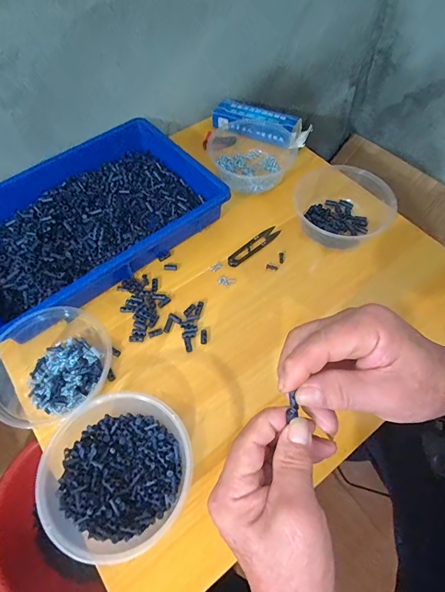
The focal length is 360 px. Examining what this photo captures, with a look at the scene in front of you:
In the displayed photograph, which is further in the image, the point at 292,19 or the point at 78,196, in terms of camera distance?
the point at 292,19

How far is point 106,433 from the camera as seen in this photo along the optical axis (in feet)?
1.281

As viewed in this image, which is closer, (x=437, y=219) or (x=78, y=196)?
(x=78, y=196)

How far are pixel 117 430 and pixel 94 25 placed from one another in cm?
53.3

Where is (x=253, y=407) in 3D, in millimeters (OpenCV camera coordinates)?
(36, 131, 425)

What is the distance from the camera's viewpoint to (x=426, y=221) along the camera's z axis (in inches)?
35.94

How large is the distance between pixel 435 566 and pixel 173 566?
258 mm

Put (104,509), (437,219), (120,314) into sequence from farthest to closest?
(437,219), (120,314), (104,509)

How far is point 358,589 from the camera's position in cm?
72.4

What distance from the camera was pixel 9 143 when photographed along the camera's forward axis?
51.9 centimetres

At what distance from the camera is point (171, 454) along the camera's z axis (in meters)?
0.383

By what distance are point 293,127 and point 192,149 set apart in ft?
0.619

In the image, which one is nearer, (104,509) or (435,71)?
(104,509)

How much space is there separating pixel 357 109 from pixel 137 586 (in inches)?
41.21

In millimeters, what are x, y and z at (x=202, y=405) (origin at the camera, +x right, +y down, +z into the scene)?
(-23, 130, 429)

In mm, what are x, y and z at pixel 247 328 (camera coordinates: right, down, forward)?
(33, 42, 475)

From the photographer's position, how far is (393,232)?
1.746 feet

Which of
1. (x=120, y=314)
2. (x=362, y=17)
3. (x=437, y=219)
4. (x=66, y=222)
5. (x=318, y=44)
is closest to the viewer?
(x=120, y=314)

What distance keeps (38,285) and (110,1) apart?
396 mm

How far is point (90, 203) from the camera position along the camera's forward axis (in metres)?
0.561

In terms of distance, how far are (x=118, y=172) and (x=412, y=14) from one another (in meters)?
0.580

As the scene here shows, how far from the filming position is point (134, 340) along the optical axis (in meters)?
0.470

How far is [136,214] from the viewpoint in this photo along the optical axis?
560mm
